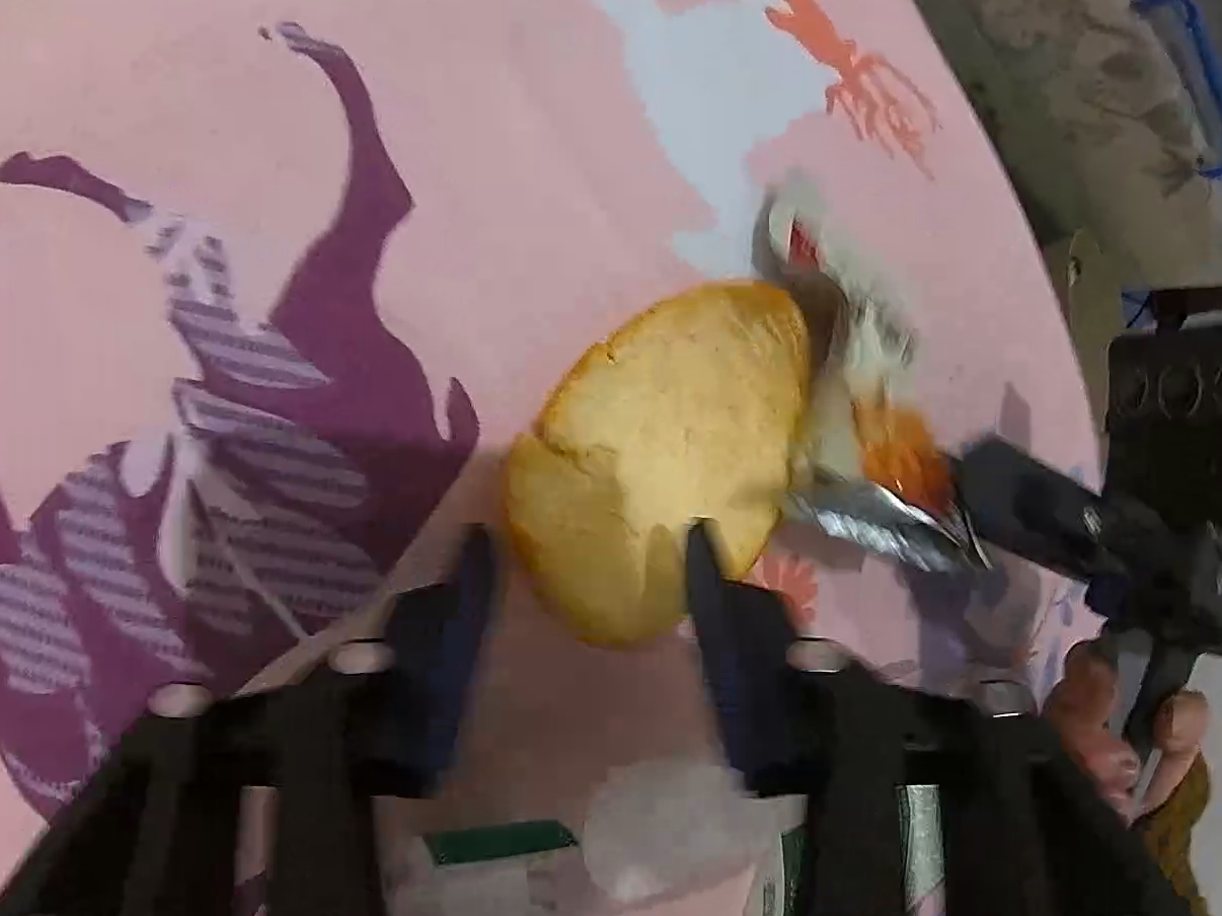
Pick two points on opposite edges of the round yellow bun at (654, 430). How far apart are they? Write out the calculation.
Physical span ~ 6.1 cm
Edges: (592, 346), (752, 564)
Span in pixels = sqrt((752 - 592)**2 + (564 - 346)**2) = 270 px
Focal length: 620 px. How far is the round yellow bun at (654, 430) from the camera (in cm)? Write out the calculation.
Distance from the camera = focal length * physical span / span in pixels = 620 * 6.1 / 270 = 14.0 cm
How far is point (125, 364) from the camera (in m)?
0.098
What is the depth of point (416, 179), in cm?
13.3
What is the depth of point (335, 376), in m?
0.119
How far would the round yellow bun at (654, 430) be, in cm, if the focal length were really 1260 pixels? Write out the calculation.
Distance from the camera = focal length * physical span / span in pixels = 1260 * 6.1 / 270 = 28.5 cm
